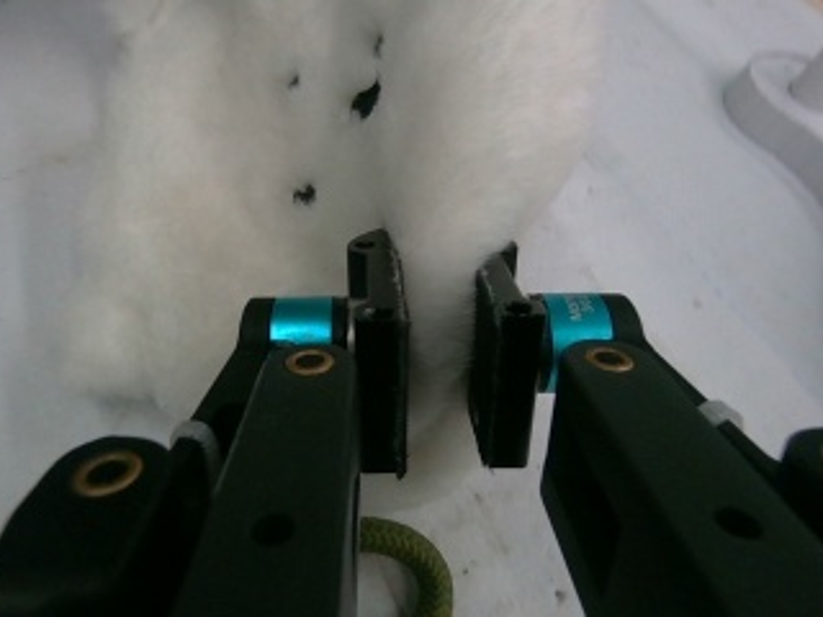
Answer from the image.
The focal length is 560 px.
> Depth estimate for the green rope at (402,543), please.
It's about 11.6 cm away.
